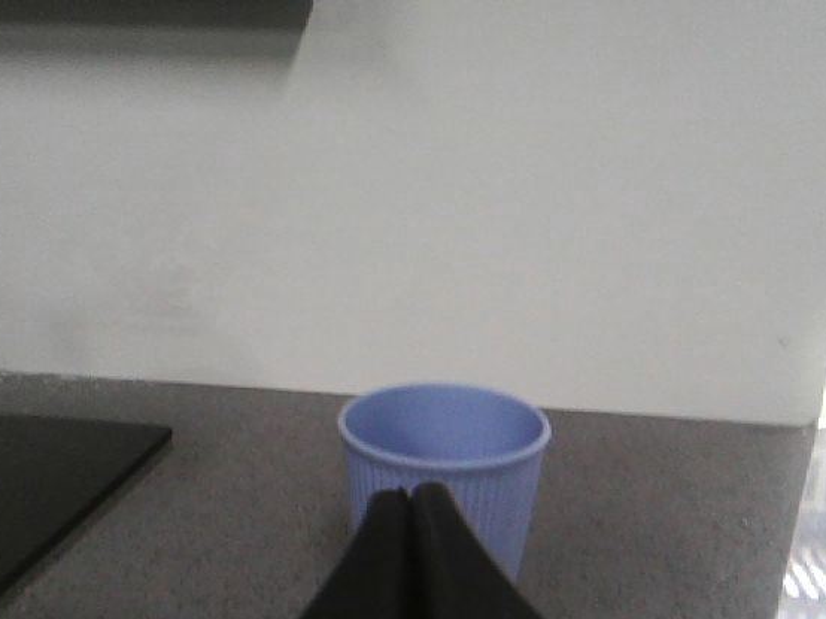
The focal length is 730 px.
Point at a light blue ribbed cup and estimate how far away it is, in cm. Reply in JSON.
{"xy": [471, 439], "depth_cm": 30.1}
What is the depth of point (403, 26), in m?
0.509
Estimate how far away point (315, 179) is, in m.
0.546
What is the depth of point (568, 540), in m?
0.397
